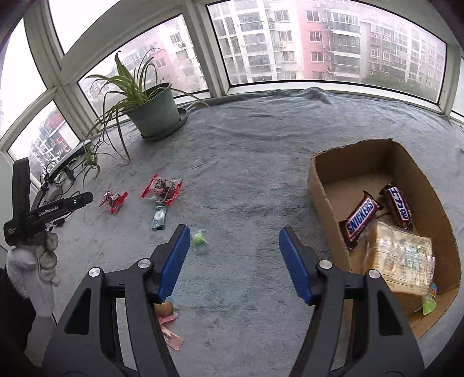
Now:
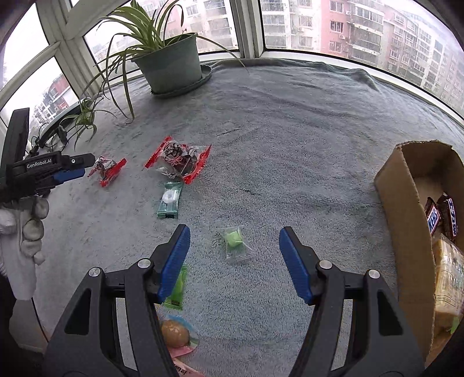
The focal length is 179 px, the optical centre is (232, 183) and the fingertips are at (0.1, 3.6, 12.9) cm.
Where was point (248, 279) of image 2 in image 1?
[208, 264]
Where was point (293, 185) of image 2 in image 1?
[239, 199]
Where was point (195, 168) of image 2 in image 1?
[173, 195]
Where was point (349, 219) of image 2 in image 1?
[282, 218]
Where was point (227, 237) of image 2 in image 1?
[194, 237]
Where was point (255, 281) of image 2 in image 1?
[213, 264]
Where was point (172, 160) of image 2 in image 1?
[158, 190]
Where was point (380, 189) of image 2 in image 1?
[310, 192]
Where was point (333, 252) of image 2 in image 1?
[268, 243]
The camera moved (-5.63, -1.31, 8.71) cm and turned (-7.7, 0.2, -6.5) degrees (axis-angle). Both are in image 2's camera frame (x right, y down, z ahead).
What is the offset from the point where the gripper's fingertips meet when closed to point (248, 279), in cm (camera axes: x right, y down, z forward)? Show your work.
Same point in image 1: (208, 264)
Lens distortion: too large to triangulate
Depth: about 14.1 cm
Right of the camera: about 1.4 cm
Down from the camera: about 8.5 cm
From the fingertips = (right, down, depth) - fingertips = (1.4, 8.5, 14.1) - (0.1, 3.6, 12.9) = (1.3, 4.9, 1.2) cm
Would closing now pinch that exact spot? no
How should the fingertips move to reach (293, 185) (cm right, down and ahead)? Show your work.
Same point in image 1: (239, 199)
Lens distortion: small
Without the rotation = (239, 199) rotated by (7.7, -0.2, 6.5) degrees = (238, 176)
Shift in x = 238 - 293 = -55 px
Pixels from centre = 238 - 232 = 6 px
Depth = (focal length * move right - pixels from centre * move ahead) / shift = (179 * (-5.63) - 6 * 8.71) / (-55) = (-1007.77 - 52.26) / (-55) = -1060.03 / (-55) = 19.3 cm
Right of the camera: about 6.9 cm
Down from the camera: about 0.2 cm
From the fingertips = (right, down, depth) - fingertips = (6.9, 0.2, 19.3) - (0.1, 3.6, 12.9) = (6.8, -3.4, 6.4) cm
Would closing now pinch that exact spot? no
